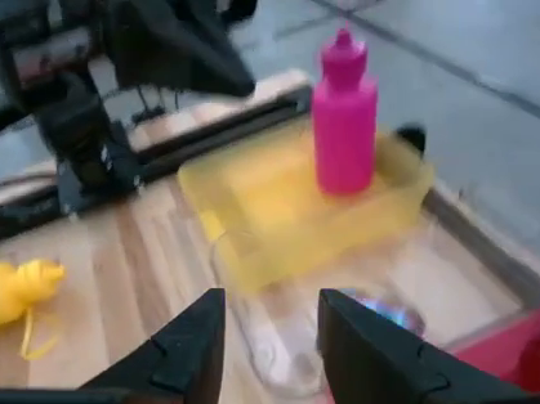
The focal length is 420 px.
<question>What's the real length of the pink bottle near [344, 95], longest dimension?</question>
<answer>Roughly 0.191 meters</answer>
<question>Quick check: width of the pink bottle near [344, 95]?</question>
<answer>Roughly 0.069 meters</answer>
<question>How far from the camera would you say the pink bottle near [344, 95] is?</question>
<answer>Roughly 0.449 meters</answer>
